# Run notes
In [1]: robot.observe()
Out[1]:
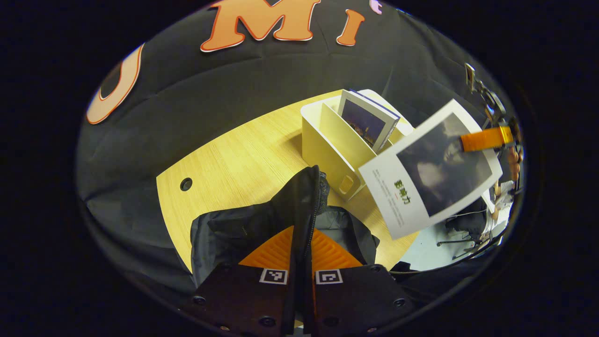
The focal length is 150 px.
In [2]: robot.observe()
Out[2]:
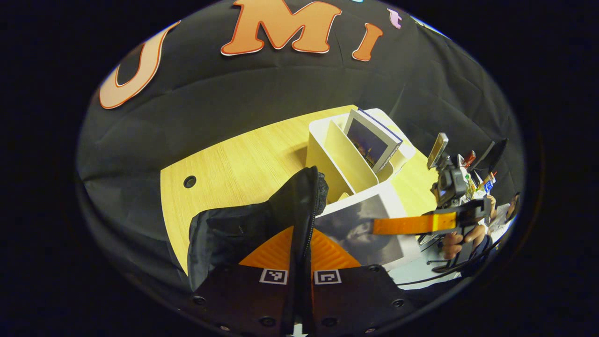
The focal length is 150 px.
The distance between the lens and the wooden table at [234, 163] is 19.2 inches.
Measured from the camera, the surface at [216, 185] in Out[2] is 17.0 inches away.
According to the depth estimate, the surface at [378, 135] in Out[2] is 12.0 inches from the camera.
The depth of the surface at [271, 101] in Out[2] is 19.5 inches.
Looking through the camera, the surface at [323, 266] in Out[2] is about 3.1 inches away.
